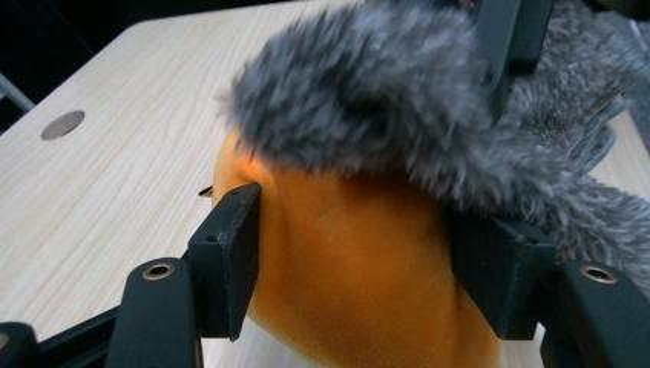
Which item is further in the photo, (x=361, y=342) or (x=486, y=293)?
(x=361, y=342)

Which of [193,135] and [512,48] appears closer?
[512,48]

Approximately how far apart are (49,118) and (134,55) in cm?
13.2

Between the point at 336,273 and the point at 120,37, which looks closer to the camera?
the point at 336,273

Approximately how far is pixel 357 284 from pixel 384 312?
0.057 ft

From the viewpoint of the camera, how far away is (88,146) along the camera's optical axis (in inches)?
12.99

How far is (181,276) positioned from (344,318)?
0.043 meters

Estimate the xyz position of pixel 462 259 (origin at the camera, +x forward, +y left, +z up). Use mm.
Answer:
(85, -35, -19)

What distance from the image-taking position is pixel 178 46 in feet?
1.431

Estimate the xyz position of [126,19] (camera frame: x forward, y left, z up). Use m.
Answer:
(1.114, 0.671, 0.558)

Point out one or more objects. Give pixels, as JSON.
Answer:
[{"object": "grey cloth", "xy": [368, 100]}]

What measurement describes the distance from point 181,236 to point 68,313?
0.082 m

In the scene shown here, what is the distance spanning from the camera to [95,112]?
0.371 m

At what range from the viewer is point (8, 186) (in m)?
0.317

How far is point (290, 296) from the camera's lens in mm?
89

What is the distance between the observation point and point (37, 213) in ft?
0.920

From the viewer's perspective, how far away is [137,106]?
36.0 centimetres

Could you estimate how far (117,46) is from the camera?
1.606 ft
